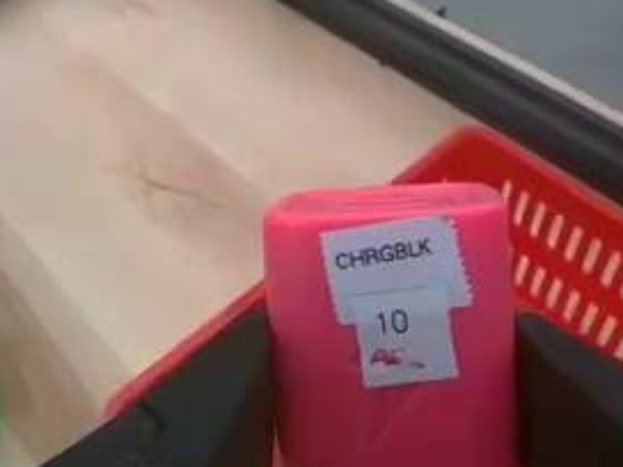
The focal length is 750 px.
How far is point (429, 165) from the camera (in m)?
0.242
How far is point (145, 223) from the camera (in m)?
0.314
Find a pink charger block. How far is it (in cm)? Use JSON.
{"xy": [388, 255], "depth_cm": 8.9}
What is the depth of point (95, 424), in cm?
25.8
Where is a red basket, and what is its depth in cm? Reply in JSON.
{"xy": [605, 275], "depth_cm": 23.5}
